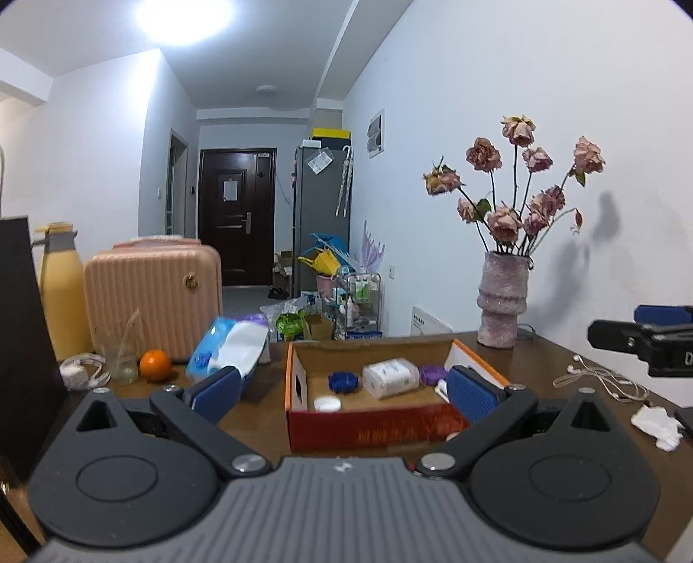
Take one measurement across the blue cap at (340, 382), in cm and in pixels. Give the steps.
Actual size ≈ 5.4 cm
Edge pixels: (328, 382), (359, 382)
Size in the image = 359 - 328 = 31 px
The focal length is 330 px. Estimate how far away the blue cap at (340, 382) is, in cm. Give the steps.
Distance = focal length * actual size / size in the image = 330 * 5.4 / 31 = 57.5 cm
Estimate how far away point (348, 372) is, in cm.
60.5
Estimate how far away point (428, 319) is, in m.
1.602
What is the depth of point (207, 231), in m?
4.496
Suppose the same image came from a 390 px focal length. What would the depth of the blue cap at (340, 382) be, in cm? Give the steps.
Distance = focal length * actual size / size in the image = 390 * 5.4 / 31 = 67.9 cm
